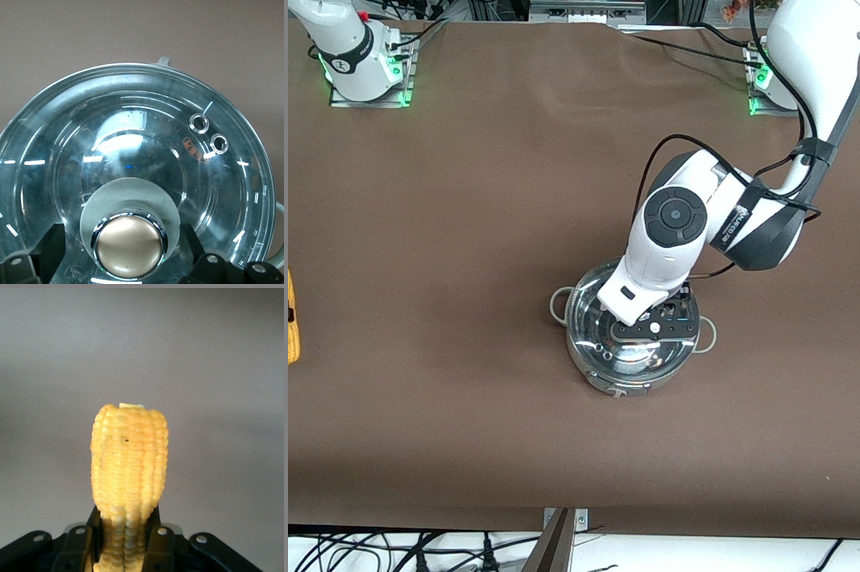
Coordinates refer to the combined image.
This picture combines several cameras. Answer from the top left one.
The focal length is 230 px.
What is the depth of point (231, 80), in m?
0.32
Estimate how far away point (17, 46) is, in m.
0.31
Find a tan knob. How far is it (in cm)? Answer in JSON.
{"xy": [127, 246], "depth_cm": 12.9}
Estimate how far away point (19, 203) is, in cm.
20.4
